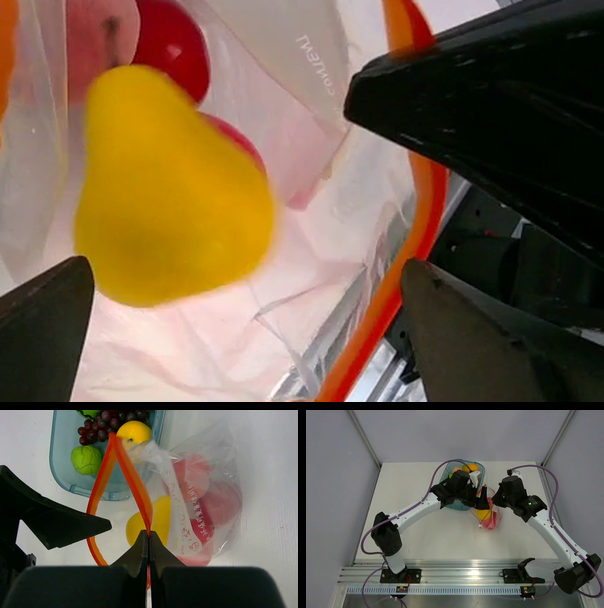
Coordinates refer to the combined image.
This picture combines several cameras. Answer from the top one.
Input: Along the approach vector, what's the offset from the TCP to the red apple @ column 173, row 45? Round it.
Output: about 6 inches
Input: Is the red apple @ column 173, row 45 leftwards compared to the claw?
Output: yes
